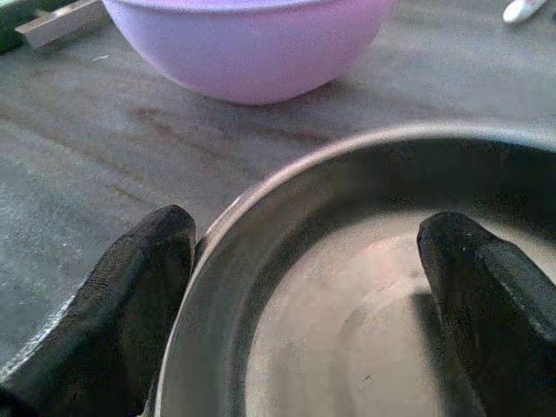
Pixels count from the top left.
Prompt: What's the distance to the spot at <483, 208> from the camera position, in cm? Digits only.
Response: 11.3

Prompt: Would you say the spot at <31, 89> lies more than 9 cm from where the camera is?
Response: yes

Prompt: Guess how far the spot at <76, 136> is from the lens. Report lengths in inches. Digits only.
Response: 6.7

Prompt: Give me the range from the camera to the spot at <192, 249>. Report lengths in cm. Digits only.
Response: 9.4

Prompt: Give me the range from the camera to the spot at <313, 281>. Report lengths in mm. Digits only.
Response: 116

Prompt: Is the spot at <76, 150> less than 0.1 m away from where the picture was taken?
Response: no

